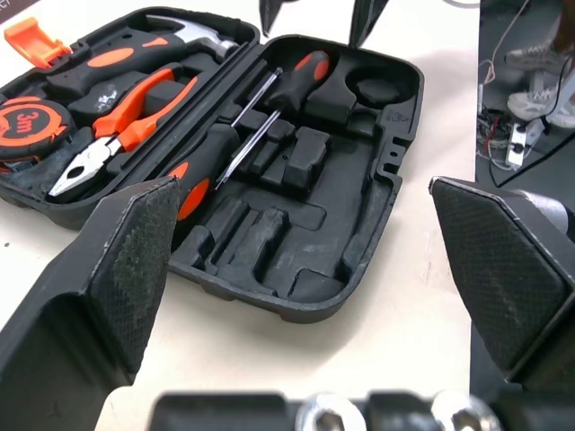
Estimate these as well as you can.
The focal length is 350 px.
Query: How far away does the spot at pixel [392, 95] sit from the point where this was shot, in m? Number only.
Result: 0.286
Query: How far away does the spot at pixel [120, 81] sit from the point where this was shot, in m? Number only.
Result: 0.282
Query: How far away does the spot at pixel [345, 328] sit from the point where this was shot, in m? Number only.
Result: 0.190
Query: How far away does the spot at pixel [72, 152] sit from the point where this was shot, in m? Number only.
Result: 0.234
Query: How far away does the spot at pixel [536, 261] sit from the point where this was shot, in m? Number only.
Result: 0.061
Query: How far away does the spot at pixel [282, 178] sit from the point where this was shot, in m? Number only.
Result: 0.233
